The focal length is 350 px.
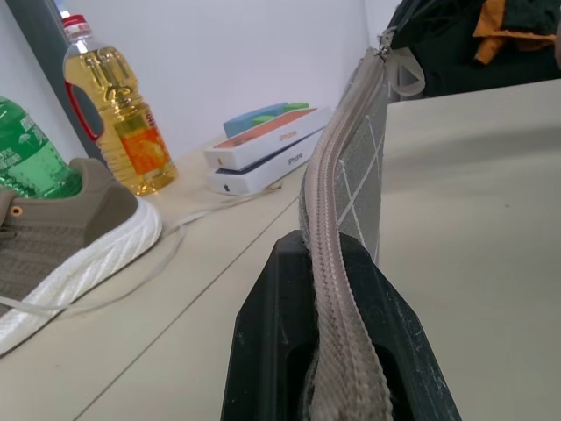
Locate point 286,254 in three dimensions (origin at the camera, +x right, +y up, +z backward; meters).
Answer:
(0.002, -0.009, -0.070)

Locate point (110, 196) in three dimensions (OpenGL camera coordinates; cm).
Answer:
(-16.8, 1.6, -34.6)

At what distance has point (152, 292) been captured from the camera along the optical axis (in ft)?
0.972

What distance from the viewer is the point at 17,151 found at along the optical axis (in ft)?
0.951

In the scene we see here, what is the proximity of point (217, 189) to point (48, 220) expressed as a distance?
206mm

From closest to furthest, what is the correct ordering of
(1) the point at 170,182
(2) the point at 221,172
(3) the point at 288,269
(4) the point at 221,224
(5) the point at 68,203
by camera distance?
(3) the point at 288,269 → (5) the point at 68,203 → (4) the point at 221,224 → (2) the point at 221,172 → (1) the point at 170,182

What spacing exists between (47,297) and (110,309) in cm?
5.6

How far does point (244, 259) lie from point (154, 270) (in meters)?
0.089

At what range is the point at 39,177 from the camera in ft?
1.001

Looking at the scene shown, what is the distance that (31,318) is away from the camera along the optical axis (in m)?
0.284

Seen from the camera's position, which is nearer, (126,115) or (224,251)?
(224,251)

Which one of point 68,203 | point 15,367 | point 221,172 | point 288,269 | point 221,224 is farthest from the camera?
point 221,172

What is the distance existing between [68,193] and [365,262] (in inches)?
13.21

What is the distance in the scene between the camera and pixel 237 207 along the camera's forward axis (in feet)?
1.342

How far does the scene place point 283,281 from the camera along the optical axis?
0.214ft

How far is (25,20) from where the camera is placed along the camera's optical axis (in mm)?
722

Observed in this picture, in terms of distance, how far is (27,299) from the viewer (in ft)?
0.937

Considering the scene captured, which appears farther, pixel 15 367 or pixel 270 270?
pixel 15 367

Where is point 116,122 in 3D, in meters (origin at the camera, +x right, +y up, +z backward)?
(-0.238, 0.132, -0.508)

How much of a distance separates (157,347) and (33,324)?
133 mm

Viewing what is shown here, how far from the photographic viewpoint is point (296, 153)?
0.467 metres

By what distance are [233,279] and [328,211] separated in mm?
218

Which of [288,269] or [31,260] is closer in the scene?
[288,269]
